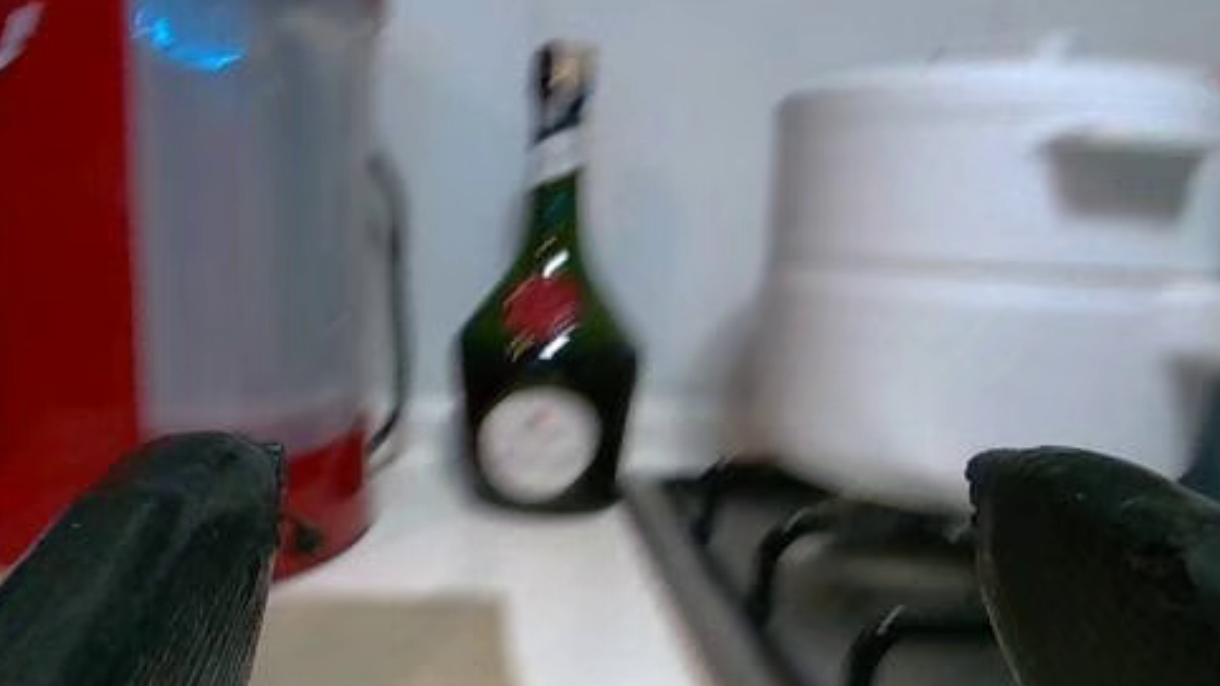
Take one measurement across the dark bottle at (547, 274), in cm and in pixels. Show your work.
Real size ~ 23.6 cm
Edge pixels: (547, 44), (547, 510)
Size in pixels = 510 - 44 = 466 px
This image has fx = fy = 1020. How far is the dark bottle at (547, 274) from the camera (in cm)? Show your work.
Depth = focal length * real size / size in pixels = 1020 * 23.6 / 466 = 51.7 cm
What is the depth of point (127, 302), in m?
0.387
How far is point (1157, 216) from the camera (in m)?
0.379
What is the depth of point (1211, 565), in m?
0.068
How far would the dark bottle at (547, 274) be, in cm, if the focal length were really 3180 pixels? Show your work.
Depth = focal length * real size / size in pixels = 3180 * 23.6 / 466 = 161.0 cm
